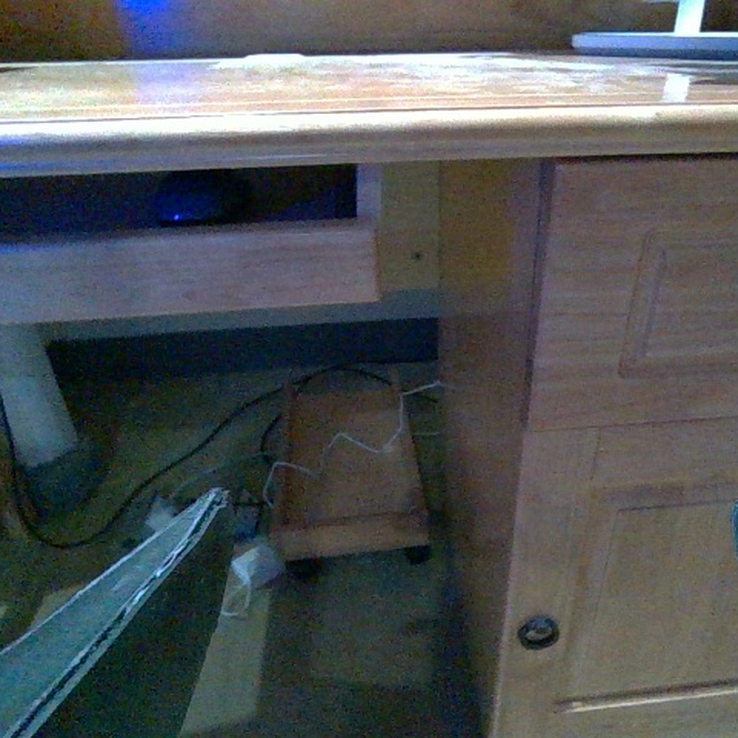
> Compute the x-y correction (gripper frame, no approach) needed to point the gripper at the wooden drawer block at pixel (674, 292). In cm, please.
Right: 15.6 centimetres, down: 8.7 centimetres.
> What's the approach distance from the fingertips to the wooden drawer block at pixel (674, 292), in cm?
30.8 centimetres.
